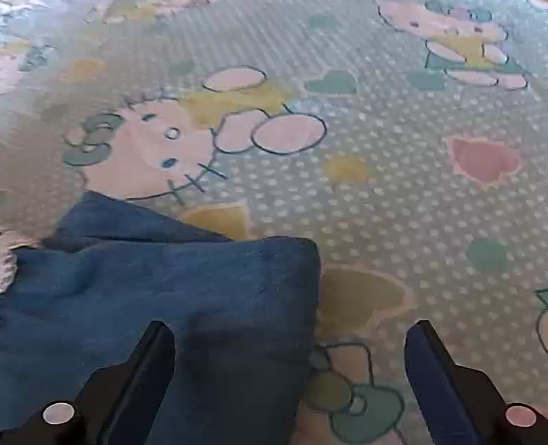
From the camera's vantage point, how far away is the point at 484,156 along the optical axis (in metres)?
0.181

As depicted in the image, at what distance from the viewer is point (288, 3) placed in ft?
0.945

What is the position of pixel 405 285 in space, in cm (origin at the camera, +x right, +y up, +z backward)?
(4.6, -2.2, -14.6)

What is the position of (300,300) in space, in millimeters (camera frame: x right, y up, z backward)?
(7, -22, -120)

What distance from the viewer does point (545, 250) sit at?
5.82 inches

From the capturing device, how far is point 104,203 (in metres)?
0.160

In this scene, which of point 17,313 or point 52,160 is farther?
point 52,160

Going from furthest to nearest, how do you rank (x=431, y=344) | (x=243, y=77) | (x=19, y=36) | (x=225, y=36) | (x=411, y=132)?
(x=19, y=36), (x=225, y=36), (x=243, y=77), (x=411, y=132), (x=431, y=344)

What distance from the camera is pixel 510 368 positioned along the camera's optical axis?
4.79 inches

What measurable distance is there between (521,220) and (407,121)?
7.3 centimetres

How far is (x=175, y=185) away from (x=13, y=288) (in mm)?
84

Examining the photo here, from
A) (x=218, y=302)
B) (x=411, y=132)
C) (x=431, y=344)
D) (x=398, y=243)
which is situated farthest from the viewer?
(x=411, y=132)

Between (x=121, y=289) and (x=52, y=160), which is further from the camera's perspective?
(x=52, y=160)

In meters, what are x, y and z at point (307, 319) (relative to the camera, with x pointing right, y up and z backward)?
(0.009, -0.027, -0.119)

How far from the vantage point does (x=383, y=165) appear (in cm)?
18.2

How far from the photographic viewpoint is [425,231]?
0.523ft

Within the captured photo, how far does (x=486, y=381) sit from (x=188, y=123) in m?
0.181

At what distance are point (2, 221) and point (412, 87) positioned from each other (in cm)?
22.7

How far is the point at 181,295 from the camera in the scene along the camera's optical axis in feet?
0.417

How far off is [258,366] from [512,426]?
6.8 cm

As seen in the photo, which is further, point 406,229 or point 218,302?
point 406,229

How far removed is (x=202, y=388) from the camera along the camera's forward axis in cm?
11.0

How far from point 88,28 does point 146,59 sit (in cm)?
10.5
